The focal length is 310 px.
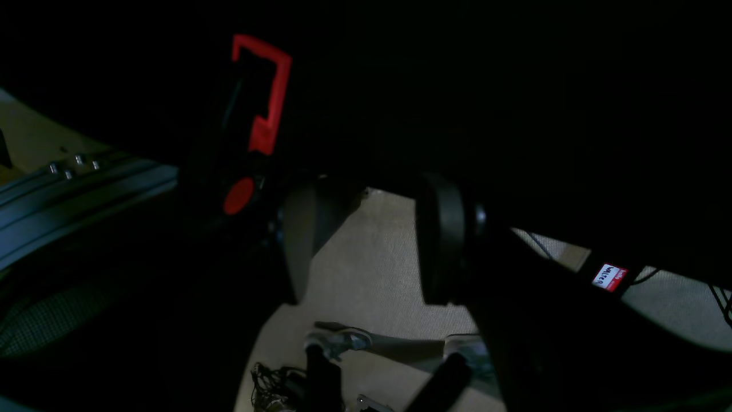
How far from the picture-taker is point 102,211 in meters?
0.340

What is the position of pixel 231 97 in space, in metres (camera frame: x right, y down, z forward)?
(-0.067, -0.053, 0.148)

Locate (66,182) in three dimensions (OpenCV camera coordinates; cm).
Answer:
(-32.2, -2.8, 32.3)

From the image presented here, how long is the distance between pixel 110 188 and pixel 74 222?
49mm

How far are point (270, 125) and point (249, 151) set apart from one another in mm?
19

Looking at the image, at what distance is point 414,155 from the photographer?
0.156m

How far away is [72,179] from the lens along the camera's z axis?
1.068 feet

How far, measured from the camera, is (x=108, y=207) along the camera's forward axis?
345mm

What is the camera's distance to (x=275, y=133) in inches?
6.95

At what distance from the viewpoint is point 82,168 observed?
33.2 cm

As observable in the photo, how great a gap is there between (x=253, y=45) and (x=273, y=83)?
0.064 ft

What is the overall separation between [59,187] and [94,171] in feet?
0.113

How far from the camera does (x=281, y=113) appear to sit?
0.171 meters

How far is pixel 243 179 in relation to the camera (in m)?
0.174

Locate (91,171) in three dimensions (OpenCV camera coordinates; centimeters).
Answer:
(-30.9, -4.2, 33.8)

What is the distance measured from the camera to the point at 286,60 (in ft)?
0.503

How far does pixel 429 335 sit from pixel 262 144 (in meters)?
1.157
